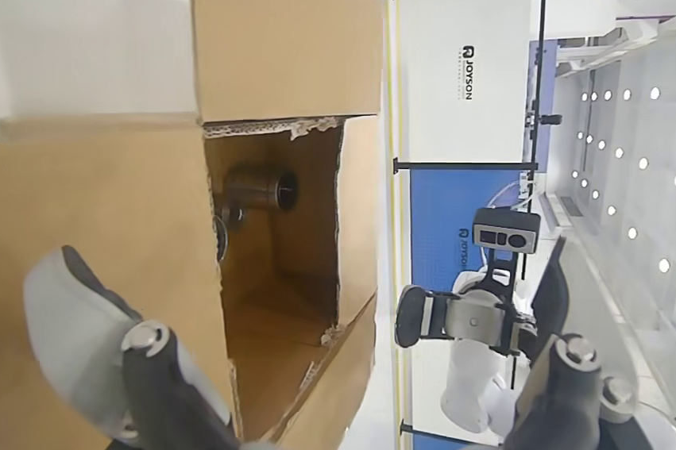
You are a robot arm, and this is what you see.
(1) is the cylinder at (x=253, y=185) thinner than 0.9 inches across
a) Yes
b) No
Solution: b)
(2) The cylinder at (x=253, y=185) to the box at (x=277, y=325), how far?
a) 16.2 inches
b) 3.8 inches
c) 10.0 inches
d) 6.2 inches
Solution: d)
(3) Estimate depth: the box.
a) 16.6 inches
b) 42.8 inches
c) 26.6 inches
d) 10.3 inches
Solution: a)
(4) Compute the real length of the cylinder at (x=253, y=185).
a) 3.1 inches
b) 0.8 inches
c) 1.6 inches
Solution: a)
